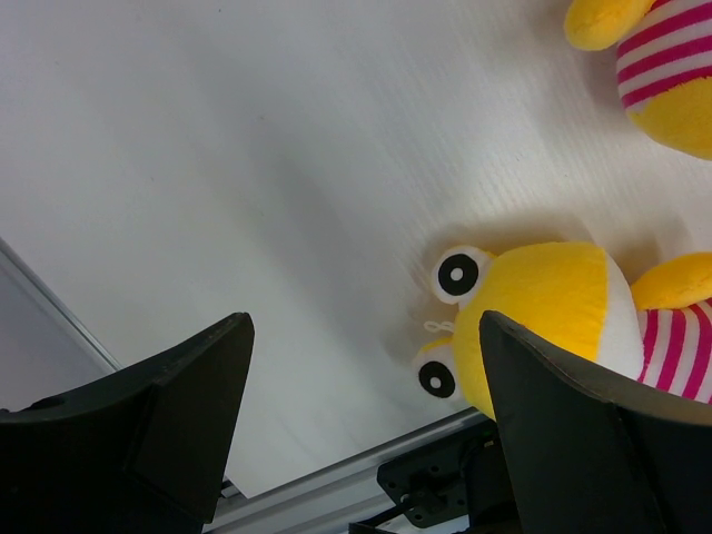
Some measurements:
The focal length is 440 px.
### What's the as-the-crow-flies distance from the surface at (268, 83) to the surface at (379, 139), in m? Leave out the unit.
0.073

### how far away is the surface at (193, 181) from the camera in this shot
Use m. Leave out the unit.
0.285

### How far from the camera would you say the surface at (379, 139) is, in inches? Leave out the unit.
10.1

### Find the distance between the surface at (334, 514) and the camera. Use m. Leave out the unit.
0.385

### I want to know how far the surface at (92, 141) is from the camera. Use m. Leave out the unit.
0.283

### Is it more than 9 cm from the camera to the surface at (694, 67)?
Yes.

